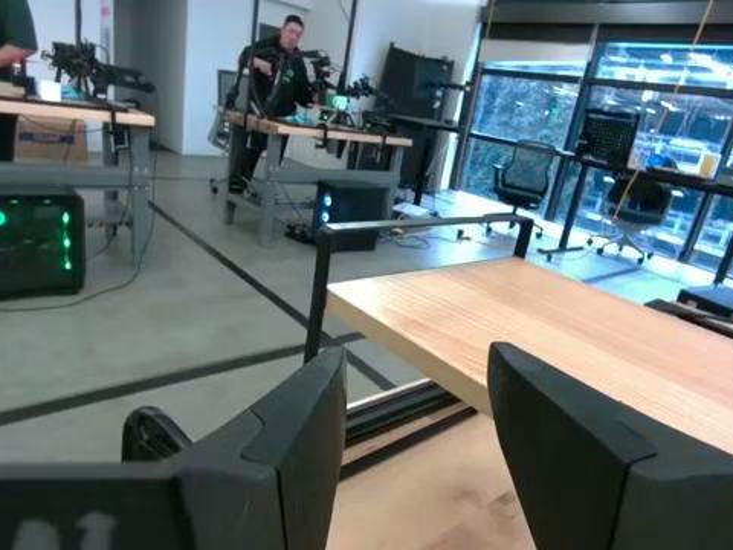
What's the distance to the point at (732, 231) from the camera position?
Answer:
It's about 361.3 cm away.
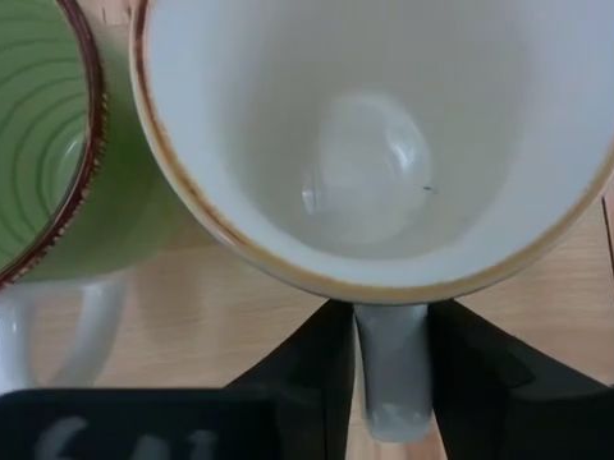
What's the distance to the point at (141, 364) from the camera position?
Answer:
It's about 19.0 cm away.
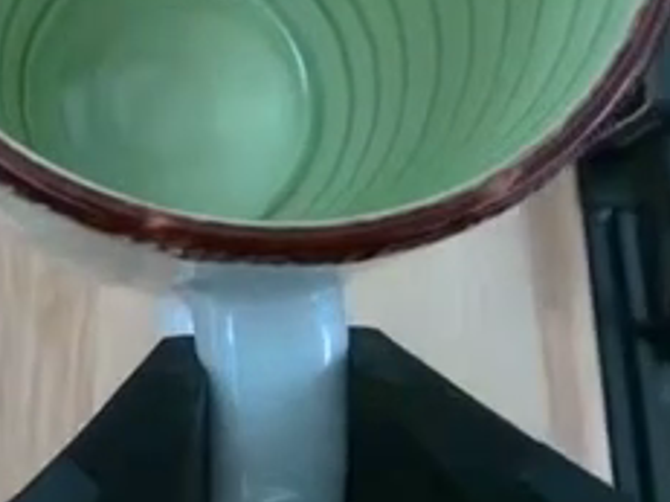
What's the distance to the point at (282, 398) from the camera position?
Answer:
It's about 9.6 cm away.
